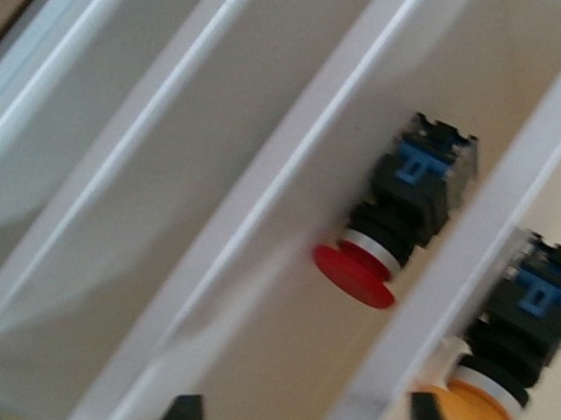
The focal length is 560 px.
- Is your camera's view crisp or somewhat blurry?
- The view is somewhat blurry, with soft edges.
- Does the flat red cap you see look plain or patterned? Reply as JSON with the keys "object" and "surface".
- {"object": "red cap", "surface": "plain"}
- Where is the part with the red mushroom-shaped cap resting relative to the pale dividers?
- It is lying in a compartment between two of the pale dividers.
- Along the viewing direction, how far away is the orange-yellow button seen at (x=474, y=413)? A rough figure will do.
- It's 18cm away.
